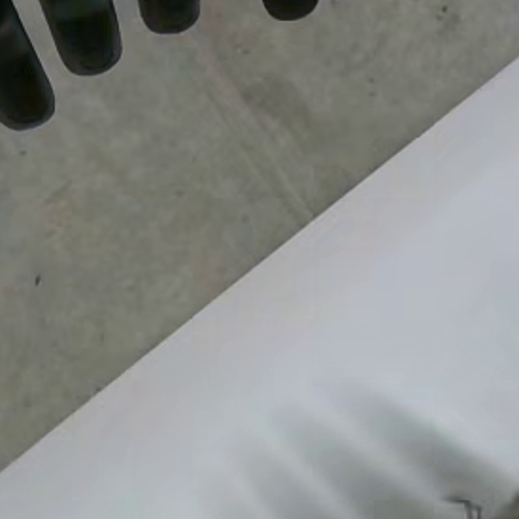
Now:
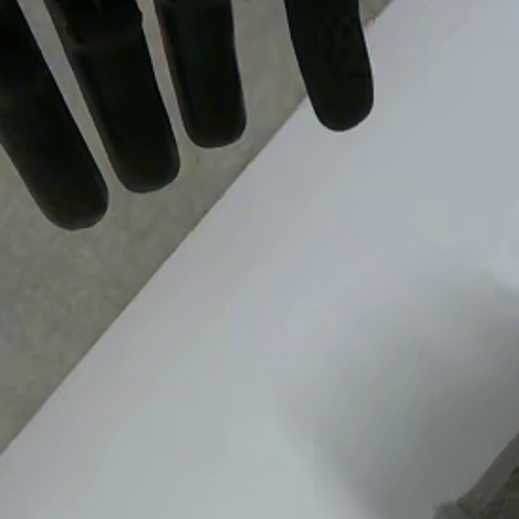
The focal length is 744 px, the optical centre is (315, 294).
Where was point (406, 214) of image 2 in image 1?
[276, 455]
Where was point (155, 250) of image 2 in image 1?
[37, 422]
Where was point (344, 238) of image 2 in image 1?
[213, 465]
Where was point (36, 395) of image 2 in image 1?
out of view
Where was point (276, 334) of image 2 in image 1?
out of view
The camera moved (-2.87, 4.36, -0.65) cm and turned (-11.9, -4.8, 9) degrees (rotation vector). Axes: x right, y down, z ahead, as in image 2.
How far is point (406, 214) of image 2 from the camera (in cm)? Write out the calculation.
Match in image 1: (276, 455)
Lens distortion: small
Corrected for the turn = (276, 455) rotated by (11.9, 4.8, -9) degrees = (352, 298)
Parallax in y = 298 − 214 = 84 px
Pixels from centre = 298 − 294 = 4 px
Depth = (focal length × move down − pixels from centre × move ahead) ÷ parallax = (744 × 4.36 − 4 × (-0.65)) ÷ 84 = (3243.84 − (-2.6)) ÷ 84 = 3246.44 ÷ 84 = 38.6 cm
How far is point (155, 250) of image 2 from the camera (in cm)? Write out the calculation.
Match in image 1: (37, 422)
Lens distortion: small
Corrected for the turn = (37, 422) rotated by (11.9, 4.8, -9) degrees = (121, 301)
Parallax in y = 301 − 250 = 51 px
Pixels from centre = 301 − 294 = 7 px
Depth = (focal length × move down − pixels from centre × move ahead) ÷ parallax = (744 × 4.36 − 7 × (-0.65)) ÷ 51 = (3243.84 − (-4.55)) ÷ 51 = 3248.39 ÷ 51 = 63.7 cm
